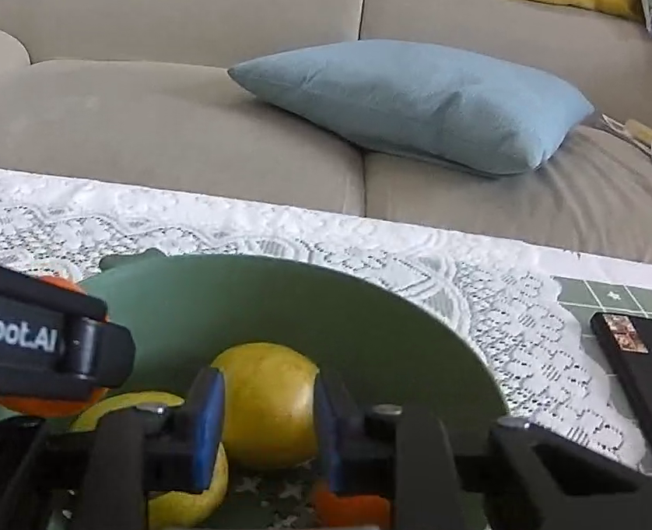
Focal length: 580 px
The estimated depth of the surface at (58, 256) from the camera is 0.415 m.
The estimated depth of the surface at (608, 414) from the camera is 0.343 m.
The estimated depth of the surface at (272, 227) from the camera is 0.513 m.
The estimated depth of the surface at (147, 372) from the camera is 0.280 m.
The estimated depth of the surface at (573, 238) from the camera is 0.625 m.
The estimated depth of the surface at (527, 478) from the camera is 0.075 m.
